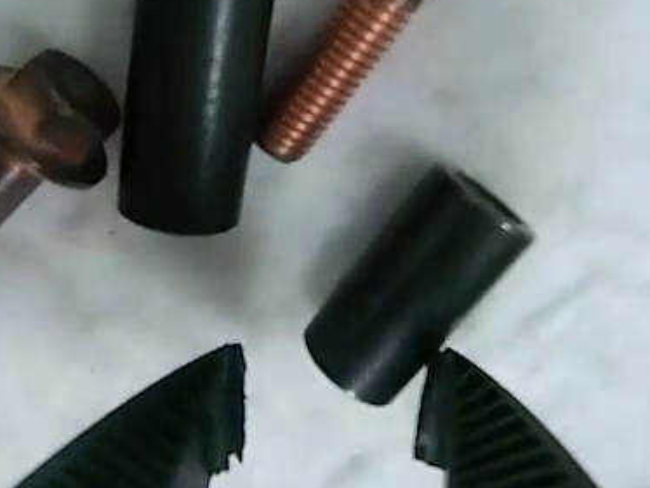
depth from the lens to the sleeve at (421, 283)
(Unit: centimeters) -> 11.9 cm
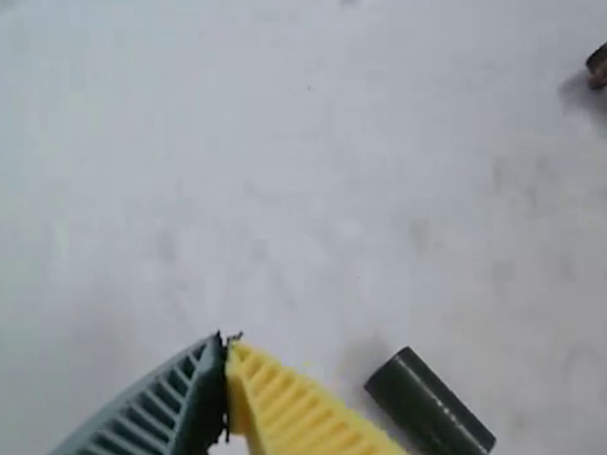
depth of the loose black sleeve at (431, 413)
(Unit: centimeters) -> 16.1 cm
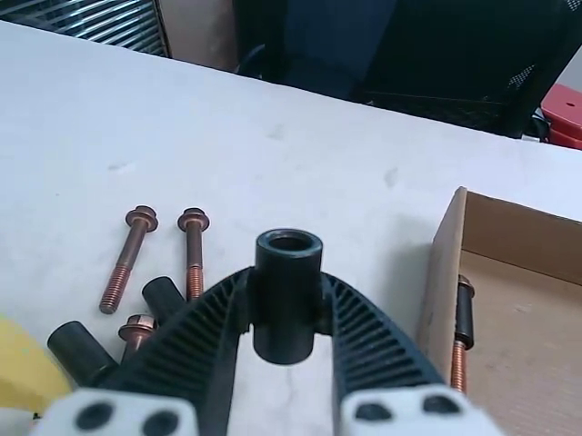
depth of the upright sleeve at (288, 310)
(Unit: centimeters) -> 12.4 cm
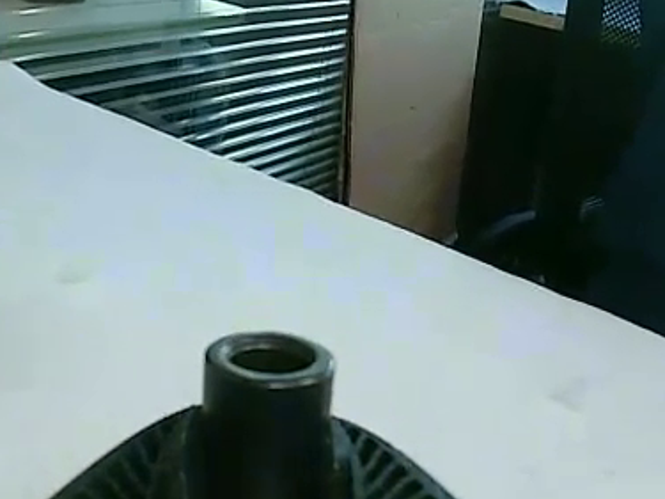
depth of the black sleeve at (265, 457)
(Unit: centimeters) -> 11.7 cm
